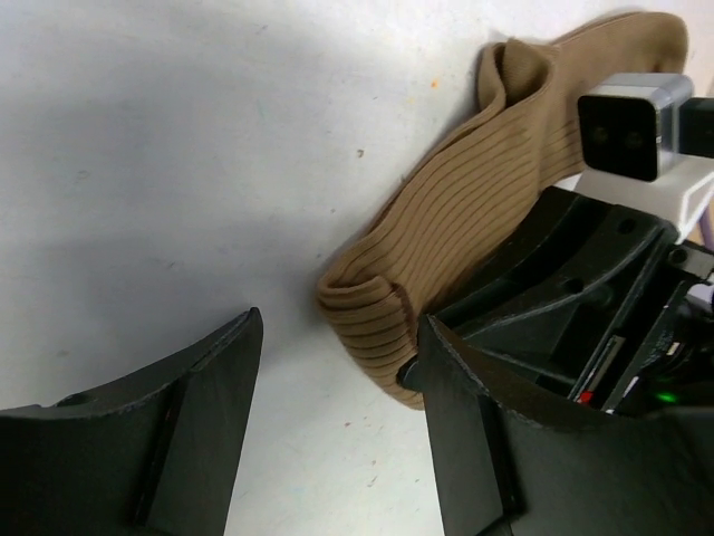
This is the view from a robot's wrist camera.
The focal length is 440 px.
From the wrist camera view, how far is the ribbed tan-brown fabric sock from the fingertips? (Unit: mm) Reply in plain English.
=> Distance is 91 millimetres.
